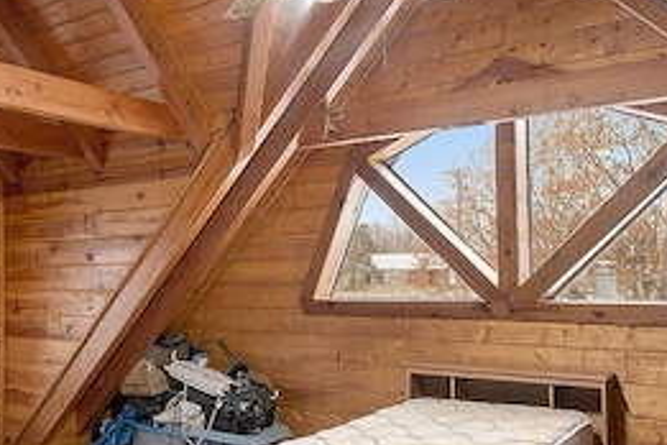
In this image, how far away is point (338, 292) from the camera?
443 centimetres

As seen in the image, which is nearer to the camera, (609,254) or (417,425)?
(417,425)

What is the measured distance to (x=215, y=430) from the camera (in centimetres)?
418

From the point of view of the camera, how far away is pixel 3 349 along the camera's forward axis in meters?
4.53

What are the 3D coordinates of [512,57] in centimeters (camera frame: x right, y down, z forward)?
(85, -79, 360)

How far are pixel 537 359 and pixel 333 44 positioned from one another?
188 centimetres

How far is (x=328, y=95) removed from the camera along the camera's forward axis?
12.3 ft

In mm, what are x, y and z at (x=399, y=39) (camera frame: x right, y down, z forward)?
(334, -964, 3915)

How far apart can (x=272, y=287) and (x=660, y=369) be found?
221cm

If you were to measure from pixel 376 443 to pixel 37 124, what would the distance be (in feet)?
8.41

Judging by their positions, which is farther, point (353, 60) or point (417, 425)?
point (353, 60)

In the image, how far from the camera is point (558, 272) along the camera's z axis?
3609 millimetres

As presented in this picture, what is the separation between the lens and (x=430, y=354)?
3.97 m

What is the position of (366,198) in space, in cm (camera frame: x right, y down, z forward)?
(18, -13, 428)

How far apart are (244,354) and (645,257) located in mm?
2430

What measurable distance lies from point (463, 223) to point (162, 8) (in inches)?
76.4

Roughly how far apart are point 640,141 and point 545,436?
153 cm

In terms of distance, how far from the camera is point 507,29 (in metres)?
3.63

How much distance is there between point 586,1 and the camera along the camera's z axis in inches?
135

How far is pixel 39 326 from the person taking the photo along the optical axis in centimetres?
436

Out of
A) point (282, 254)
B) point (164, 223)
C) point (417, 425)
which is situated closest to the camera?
point (417, 425)

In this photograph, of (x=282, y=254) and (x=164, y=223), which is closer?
(x=164, y=223)

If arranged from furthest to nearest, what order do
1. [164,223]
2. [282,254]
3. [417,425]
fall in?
[282,254]
[164,223]
[417,425]
